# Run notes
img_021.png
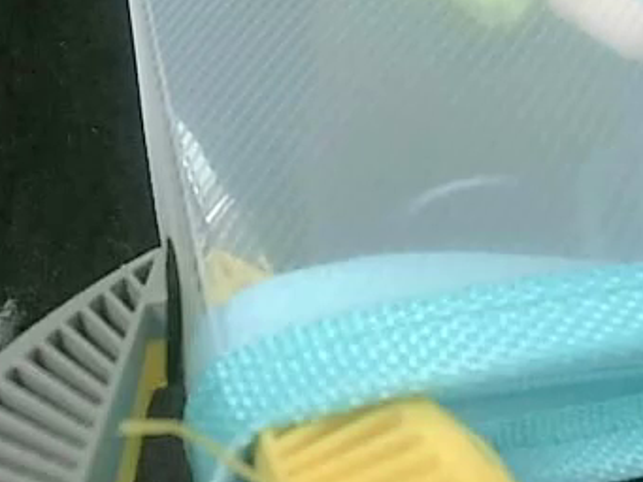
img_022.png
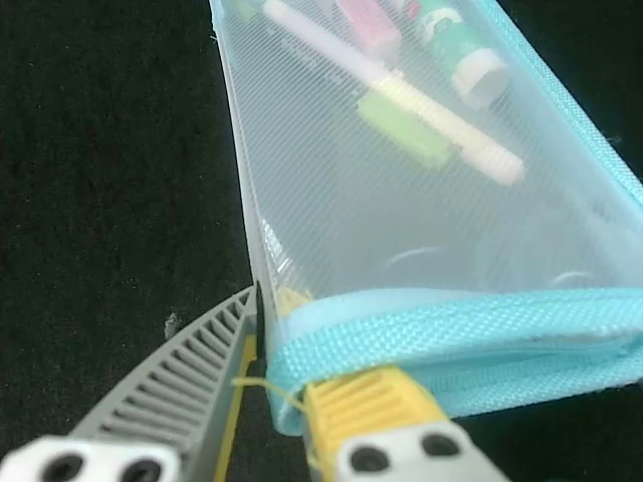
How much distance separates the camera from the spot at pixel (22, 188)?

Maybe 22.5 centimetres.

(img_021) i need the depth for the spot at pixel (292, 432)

Approximately 9.7 centimetres.

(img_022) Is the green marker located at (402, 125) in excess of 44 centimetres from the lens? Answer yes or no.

no

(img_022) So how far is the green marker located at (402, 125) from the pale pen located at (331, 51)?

About 5.1 centimetres, straight-line.

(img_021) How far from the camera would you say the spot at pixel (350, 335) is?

Approximately 10.1 centimetres.

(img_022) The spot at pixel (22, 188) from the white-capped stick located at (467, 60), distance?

Best guess: 21.9 centimetres.

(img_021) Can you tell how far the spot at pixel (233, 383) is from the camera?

Around 10.0 centimetres.

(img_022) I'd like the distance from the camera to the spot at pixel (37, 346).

The camera is 22.4 centimetres from the spot at pixel (37, 346).

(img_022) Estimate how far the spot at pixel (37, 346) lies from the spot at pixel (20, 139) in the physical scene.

Straight line: 10.2 centimetres.

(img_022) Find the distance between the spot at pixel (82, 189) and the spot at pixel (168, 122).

About 5.4 centimetres.

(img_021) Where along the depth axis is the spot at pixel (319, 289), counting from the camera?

The camera is 10.6 centimetres from the spot at pixel (319, 289).

